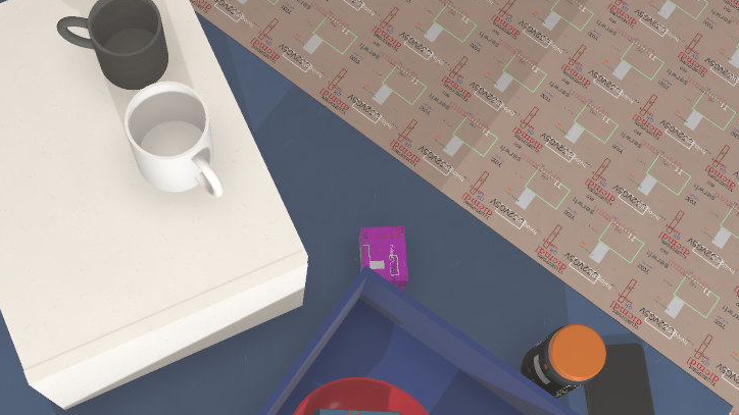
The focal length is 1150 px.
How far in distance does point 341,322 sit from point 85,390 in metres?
0.297

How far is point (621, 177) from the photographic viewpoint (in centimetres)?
206.3

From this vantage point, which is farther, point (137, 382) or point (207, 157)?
point (137, 382)

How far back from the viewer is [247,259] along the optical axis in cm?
113.7

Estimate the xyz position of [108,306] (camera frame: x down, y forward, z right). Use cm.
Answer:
(9.6, 111.2, -25.3)

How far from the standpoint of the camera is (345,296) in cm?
121.7

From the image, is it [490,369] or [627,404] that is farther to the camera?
[627,404]

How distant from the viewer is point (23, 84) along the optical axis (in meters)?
1.170

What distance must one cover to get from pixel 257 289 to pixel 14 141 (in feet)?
0.944

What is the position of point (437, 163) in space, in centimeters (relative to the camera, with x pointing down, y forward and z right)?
(-7.8, 204.2, 12.1)

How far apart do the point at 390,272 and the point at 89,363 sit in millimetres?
358

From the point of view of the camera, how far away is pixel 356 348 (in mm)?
1320

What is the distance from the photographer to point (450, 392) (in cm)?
131.5

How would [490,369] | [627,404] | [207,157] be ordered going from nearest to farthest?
1. [207,157]
2. [490,369]
3. [627,404]

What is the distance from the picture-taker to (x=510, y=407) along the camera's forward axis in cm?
131.6

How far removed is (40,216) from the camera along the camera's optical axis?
1.131m

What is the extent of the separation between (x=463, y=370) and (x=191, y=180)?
40.1 cm
